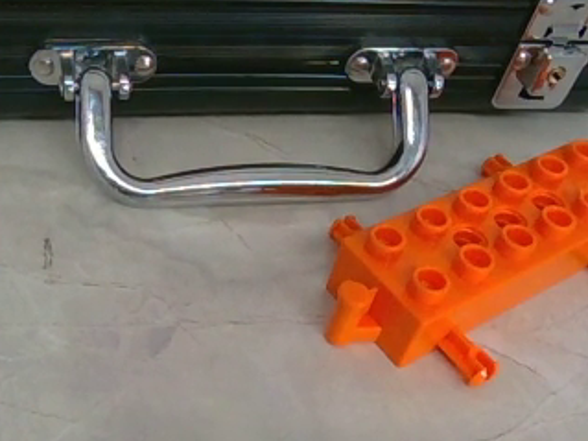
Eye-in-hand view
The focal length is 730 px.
- more distant of the spot at (x=94, y=235) / the spot at (x=192, y=126): the spot at (x=192, y=126)
- the spot at (x=452, y=109) depth value: 10.3 inches
- the spot at (x=424, y=39) depth: 9.2 inches
